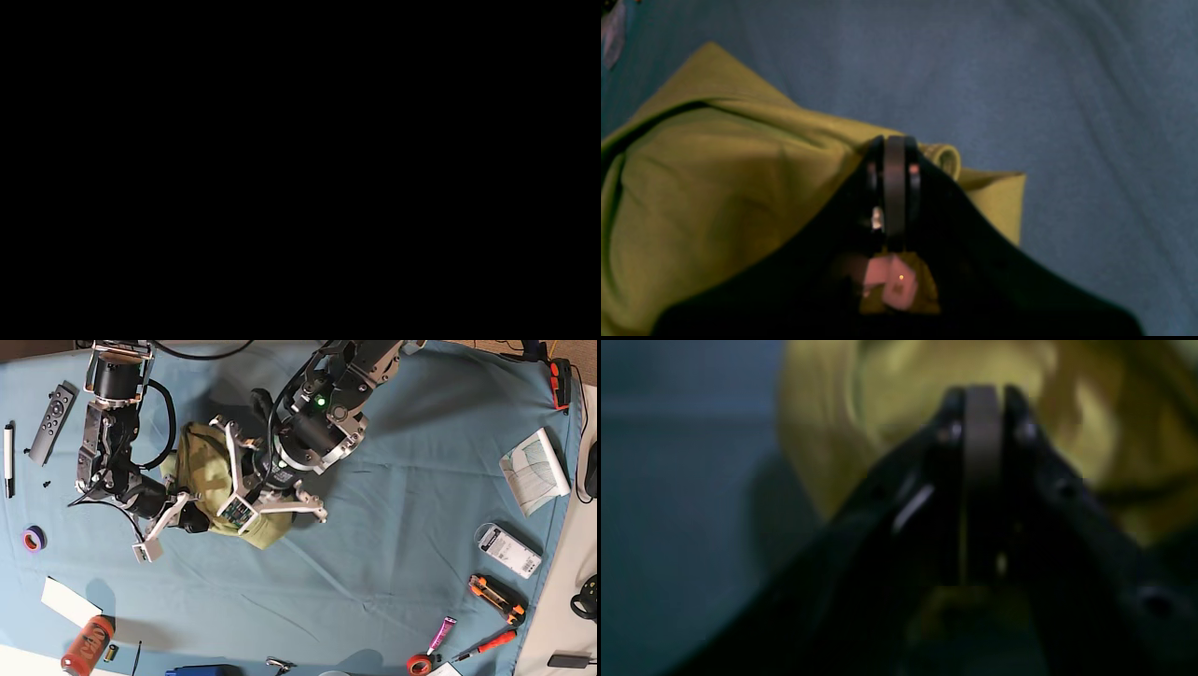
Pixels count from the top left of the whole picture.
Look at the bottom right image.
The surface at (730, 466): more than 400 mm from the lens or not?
Nope.

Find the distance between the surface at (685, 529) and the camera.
270 mm.

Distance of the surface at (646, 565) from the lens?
272 mm.

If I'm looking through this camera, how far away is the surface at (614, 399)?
290 mm.

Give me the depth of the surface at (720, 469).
272 mm.

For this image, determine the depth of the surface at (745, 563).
260 mm.

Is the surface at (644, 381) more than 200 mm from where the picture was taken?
Yep.

